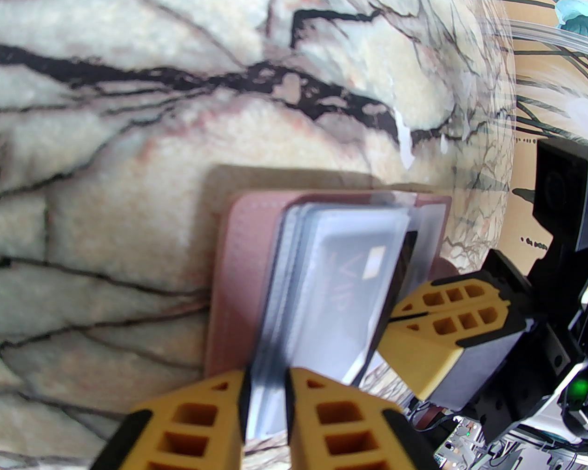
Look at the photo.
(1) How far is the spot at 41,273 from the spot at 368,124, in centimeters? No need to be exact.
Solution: 11
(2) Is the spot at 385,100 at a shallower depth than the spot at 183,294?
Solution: nope
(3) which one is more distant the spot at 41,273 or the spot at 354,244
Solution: spot at 354,244
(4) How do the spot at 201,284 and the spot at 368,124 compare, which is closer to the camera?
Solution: spot at 201,284
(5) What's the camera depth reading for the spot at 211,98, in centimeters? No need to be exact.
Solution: 6
